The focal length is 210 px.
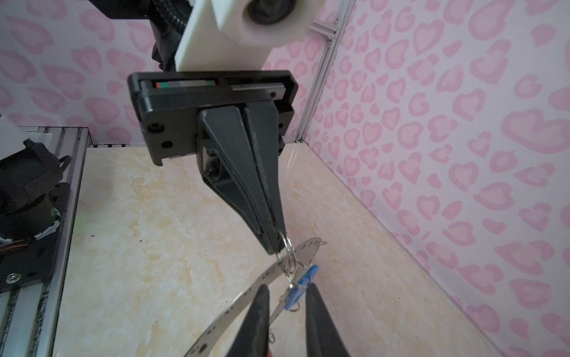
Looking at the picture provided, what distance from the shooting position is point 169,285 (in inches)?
13.90

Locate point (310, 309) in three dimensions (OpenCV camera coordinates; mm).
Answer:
(10, 45, 76)

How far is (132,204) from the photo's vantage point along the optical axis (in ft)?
1.456

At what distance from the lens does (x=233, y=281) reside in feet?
1.272

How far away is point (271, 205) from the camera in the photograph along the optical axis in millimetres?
115

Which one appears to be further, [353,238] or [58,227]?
[353,238]

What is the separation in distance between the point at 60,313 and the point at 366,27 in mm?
934

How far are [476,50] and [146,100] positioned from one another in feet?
2.154

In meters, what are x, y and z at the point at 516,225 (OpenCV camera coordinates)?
(0.485, 0.091, 0.427)

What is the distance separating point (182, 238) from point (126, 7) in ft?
1.211

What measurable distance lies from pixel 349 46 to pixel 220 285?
2.574 feet

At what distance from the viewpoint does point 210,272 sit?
1.272 ft

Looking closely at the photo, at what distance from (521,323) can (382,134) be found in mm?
508

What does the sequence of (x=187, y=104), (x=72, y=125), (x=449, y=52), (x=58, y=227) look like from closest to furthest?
1. (x=187, y=104)
2. (x=58, y=227)
3. (x=449, y=52)
4. (x=72, y=125)

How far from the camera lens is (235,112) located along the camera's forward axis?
0.115 meters

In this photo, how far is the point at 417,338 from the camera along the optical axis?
40.9 centimetres

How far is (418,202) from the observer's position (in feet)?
1.901

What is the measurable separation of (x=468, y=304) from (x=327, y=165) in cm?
55.7

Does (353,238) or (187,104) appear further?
(353,238)

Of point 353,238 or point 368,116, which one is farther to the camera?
point 368,116

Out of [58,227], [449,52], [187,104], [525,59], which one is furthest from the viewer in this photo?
[449,52]

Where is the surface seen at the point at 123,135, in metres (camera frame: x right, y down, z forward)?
(-0.482, -0.119, 0.621)

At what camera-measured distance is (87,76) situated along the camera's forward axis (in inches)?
20.16
